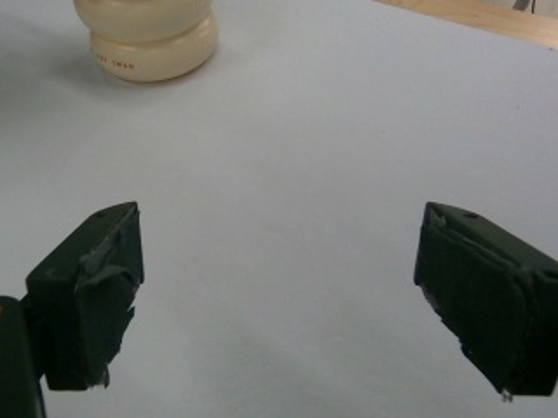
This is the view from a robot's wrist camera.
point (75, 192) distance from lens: 8.6 inches
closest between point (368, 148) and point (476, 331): Point (476, 331)
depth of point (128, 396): 6.0 inches
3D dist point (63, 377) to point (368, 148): 8.4 inches
